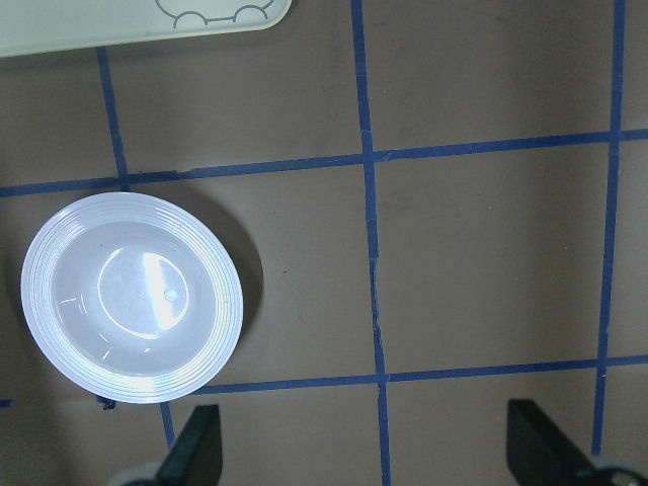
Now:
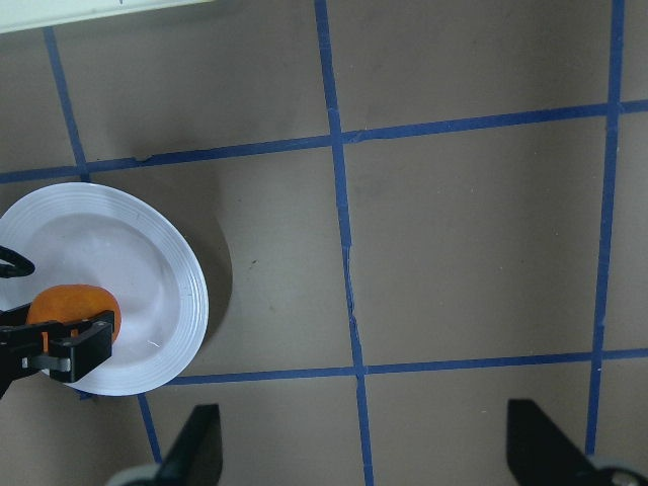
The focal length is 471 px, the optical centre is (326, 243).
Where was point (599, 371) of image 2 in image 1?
[604, 377]
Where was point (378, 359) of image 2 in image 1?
[399, 367]
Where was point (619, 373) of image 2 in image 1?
[621, 379]
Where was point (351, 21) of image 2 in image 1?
[386, 53]
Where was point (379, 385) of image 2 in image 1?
[399, 393]
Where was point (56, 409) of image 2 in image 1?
[75, 420]
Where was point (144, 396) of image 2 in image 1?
[167, 405]
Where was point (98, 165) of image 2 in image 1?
[140, 177]
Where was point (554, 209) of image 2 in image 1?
[563, 225]
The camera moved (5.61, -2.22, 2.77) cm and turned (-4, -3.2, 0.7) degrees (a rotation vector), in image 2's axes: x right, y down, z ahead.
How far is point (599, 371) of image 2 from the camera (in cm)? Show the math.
In image 1: (604, 377)
Lens distortion: small
With the camera's turn undone = (604, 377) rotated by (4, 3.2, -0.7) degrees = (637, 343)
Shift in x = 637 - 599 = 38 px
Pixels from centre = 637 - 326 = 311 px
Depth = (focal length * move right - pixels from centre * move ahead) / shift = (471 * 5.61 - 311 * 2.77) / 38 = (2642.31 - 861.47) / 38 = 1780.84 / 38 = 46.9 cm
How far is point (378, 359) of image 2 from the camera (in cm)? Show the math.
In image 1: (399, 367)
Lens distortion: small
With the camera's turn undone = (399, 367) rotated by (4, 3.2, -0.7) degrees = (426, 332)
Shift in x = 426 - 378 = 48 px
Pixels from centre = 426 - 326 = 100 px
Depth = (focal length * move right - pixels from centre * move ahead) / shift = (471 * 5.61 - 100 * 2.77) / 48 = (2642.31 - 277) / 48 = 2365.31 / 48 = 49.3 cm
